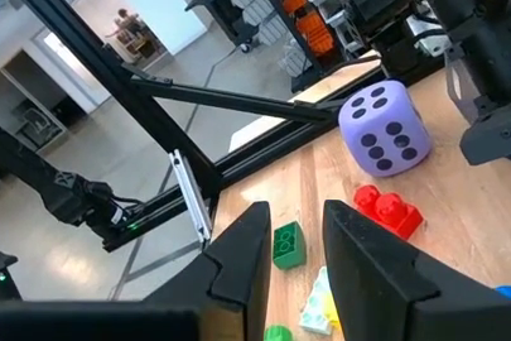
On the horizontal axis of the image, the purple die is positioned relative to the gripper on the right.
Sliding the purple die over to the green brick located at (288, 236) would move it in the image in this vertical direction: down.
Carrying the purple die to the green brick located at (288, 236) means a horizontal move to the left in the frame.
